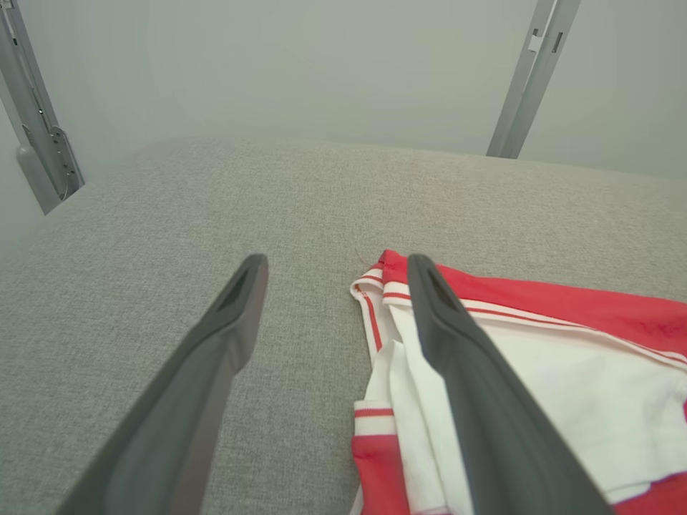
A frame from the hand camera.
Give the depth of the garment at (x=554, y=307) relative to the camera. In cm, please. 23.0 centimetres.
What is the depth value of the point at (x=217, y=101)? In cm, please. 70.1 centimetres.
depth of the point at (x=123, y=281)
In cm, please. 23.2 centimetres.
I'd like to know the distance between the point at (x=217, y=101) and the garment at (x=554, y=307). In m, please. 0.713 metres.
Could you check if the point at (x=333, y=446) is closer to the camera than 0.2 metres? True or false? True.
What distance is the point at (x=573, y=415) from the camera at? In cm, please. 15.5 centimetres.
